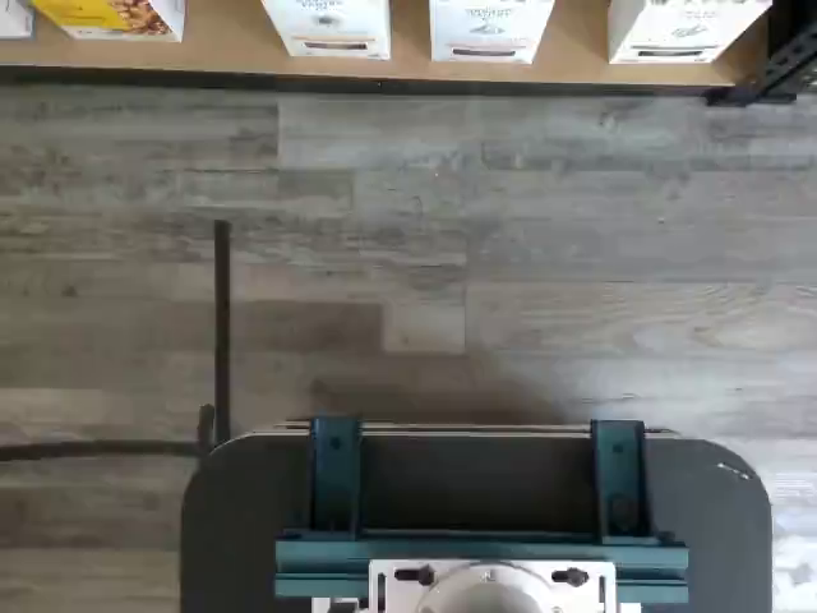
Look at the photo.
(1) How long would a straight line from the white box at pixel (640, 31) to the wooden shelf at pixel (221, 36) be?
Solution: roughly 48.4 centimetres
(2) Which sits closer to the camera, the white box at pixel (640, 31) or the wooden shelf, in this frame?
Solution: the white box
